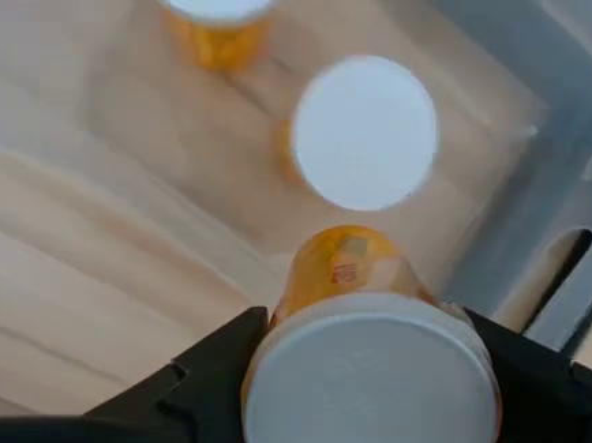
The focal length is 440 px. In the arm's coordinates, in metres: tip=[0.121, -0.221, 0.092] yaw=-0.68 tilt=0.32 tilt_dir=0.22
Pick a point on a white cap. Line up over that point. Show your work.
White cap: pixel (367, 395)
Going straight down, the gripper lands at: (364, 322)
Offset right in the image ≈ -0.011 m
Offset up in the image ≈ -0.001 m
Image right, in the arm's axes = (cos(yaw), sin(yaw)) = (cos(-0.68), sin(-0.68)) = (0.778, -0.629)
Image up, in the arm's axes = (-sin(yaw), cos(yaw)) = (0.629, 0.778)
Move = offset right * image right + offset up * image up = -0.011 * (0.778, -0.629) + (-0.001) * (0.629, 0.778) = (-0.009, 0.006) m
New position = tip + move = (0.121, -0.221) + (-0.009, 0.006) = (0.112, -0.215) m
Distance to move = sqrt((-0.009)^2 + 0.006^2) = 0.011 m
Already lined up (within 0.02 m)? 0.011 < 0.02, so yes
